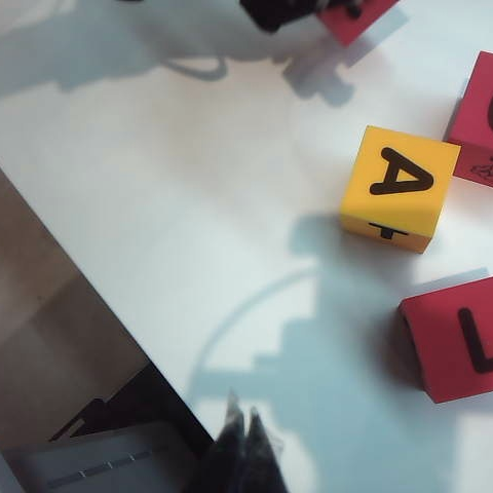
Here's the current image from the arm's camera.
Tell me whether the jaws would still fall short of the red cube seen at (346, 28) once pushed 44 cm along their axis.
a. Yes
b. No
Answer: b
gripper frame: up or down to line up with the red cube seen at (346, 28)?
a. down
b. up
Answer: b
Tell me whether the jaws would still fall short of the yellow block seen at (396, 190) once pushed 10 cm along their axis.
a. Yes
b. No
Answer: a
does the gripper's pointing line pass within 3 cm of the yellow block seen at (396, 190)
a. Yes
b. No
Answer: b
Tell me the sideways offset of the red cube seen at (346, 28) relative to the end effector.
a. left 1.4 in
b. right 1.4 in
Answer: b
